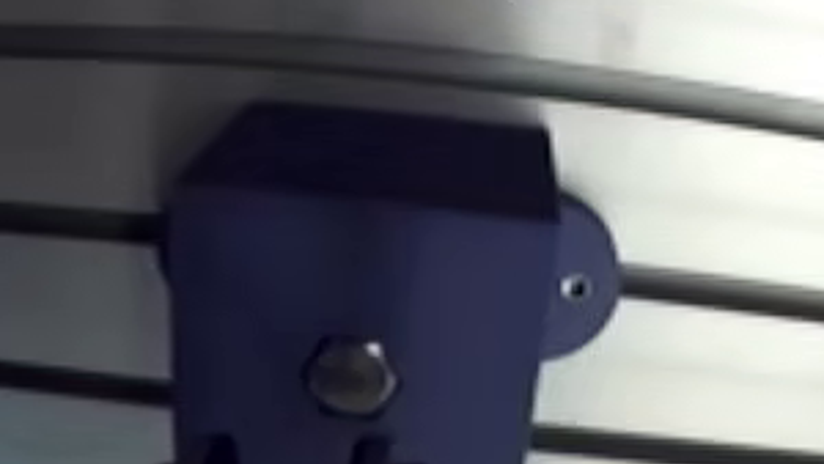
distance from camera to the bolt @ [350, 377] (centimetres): 20.6
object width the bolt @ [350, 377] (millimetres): 18
